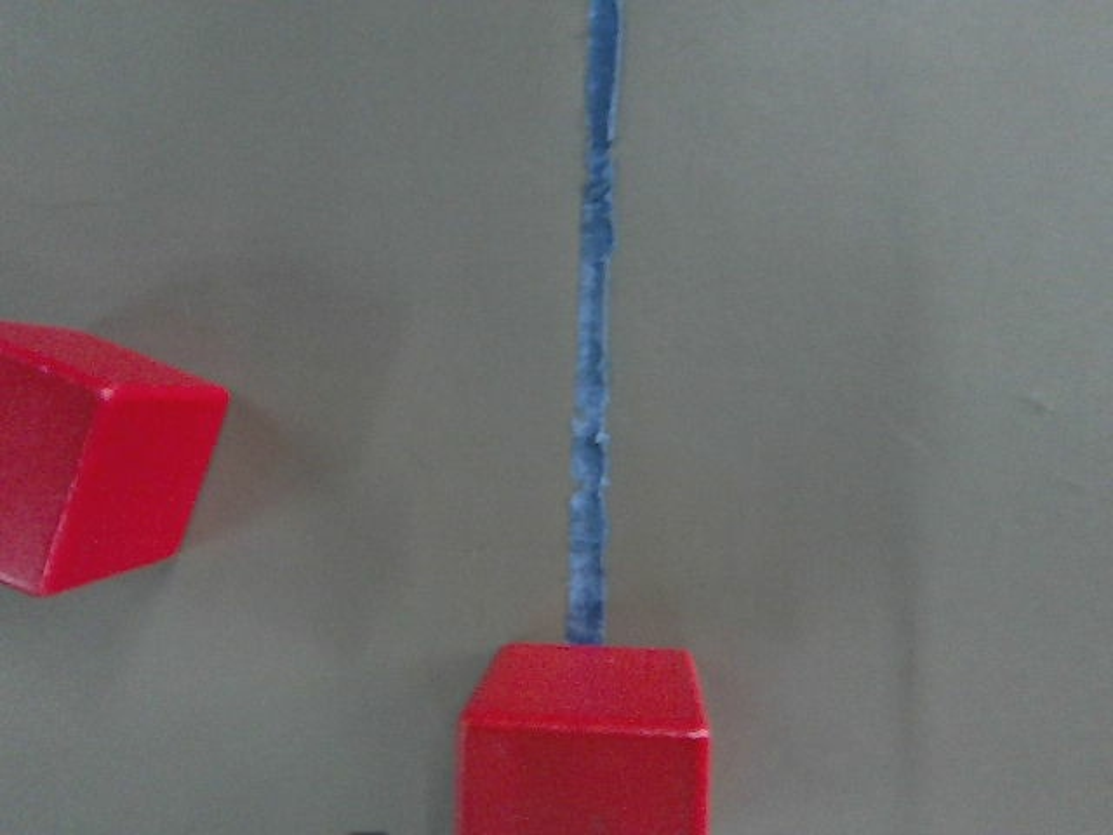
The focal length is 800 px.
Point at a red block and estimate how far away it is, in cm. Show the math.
Position in the image: (585, 740)
Edge pixels: (459, 739), (708, 739)
Apparent size = 708 - 459 = 249 px
Physical size ≈ 4.9 cm
Depth = focal length * physical size / apparent size = 800 * 4.9 / 249 = 15.7 cm
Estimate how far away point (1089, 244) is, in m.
0.193
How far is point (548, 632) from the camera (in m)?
0.208
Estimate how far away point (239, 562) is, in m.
0.217
